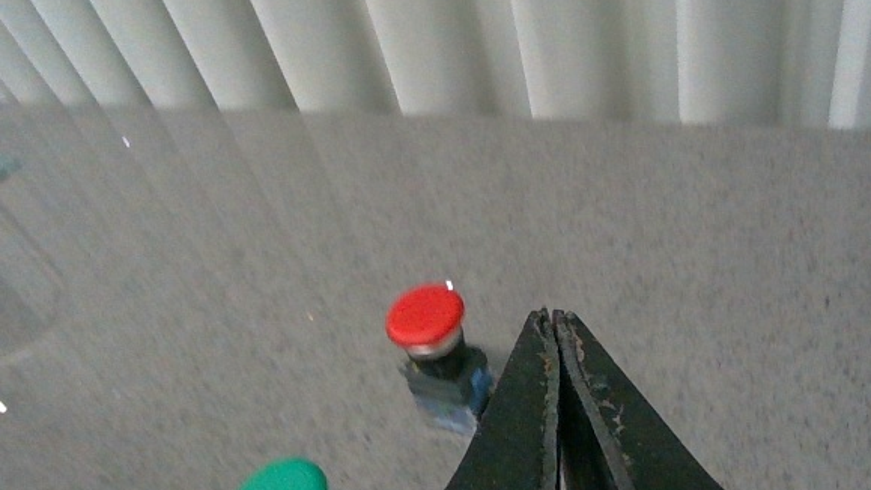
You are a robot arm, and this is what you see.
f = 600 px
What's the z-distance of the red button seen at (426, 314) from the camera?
11.1 in

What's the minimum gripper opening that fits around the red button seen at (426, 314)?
1.5 in

